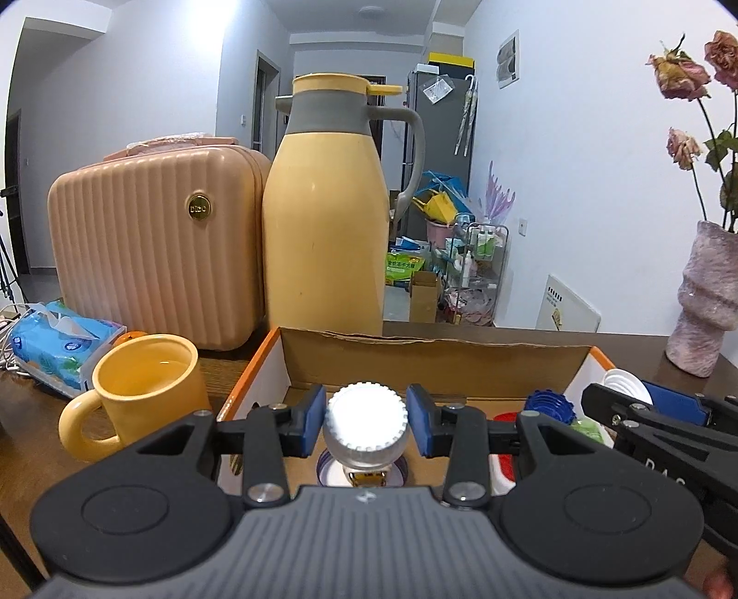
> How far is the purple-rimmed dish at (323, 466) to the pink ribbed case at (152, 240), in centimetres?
Approximately 28.4 cm.
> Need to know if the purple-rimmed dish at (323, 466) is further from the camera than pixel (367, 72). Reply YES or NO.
NO
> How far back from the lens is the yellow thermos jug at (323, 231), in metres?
Approximately 0.321 m.
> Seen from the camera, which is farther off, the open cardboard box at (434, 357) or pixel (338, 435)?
The open cardboard box at (434, 357) is the farther one.
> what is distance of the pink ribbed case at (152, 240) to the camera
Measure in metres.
Somewhere near 0.312 m.
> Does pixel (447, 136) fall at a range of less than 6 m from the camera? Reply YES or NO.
YES
